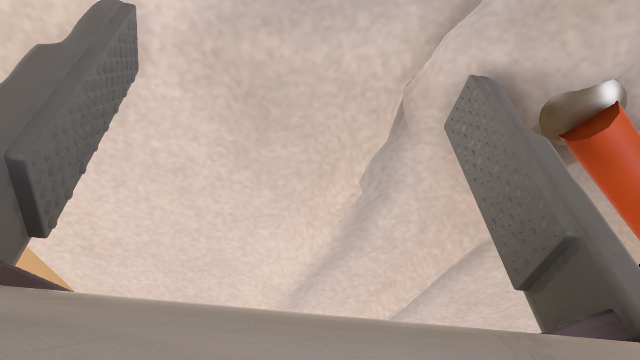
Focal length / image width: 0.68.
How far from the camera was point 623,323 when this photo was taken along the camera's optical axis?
8.1 cm

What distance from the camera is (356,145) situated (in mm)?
183

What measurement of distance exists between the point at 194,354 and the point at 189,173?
0.553ft

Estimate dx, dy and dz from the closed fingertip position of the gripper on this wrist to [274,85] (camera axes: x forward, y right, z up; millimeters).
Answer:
(31, -14, 3)

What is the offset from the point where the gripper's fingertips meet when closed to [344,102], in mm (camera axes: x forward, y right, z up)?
(35, 14, -3)

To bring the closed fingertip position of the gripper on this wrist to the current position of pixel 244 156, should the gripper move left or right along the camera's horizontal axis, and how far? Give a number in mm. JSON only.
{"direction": "left", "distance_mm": 30}

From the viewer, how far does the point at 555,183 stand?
10.5 cm

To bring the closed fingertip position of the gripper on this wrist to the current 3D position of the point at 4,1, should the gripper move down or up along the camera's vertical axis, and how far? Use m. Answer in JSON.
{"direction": "up", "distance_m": 0.028}

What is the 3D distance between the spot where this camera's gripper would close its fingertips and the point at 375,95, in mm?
41

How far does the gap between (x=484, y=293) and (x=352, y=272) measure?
0.266 feet

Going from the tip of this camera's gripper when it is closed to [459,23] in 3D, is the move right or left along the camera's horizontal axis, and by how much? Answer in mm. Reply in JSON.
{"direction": "right", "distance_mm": 51}

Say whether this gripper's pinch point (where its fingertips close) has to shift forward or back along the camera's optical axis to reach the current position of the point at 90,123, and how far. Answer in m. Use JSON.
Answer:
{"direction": "back", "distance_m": 0.040}

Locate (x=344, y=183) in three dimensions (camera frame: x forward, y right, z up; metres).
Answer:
(0.192, 0.011, -0.002)

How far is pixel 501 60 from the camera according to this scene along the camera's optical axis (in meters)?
0.148

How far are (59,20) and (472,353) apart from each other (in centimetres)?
17.3

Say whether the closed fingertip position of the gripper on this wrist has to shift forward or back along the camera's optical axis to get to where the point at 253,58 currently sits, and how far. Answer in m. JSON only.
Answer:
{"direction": "forward", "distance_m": 0.023}

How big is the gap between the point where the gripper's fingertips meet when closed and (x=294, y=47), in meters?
0.025

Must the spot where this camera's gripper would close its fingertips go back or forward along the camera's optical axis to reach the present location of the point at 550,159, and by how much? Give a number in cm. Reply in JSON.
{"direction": "back", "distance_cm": 2.8}

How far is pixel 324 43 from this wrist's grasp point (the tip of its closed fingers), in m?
0.025

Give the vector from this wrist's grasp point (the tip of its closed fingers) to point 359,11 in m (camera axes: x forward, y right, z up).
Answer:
(0.011, 0.018, 0.024)
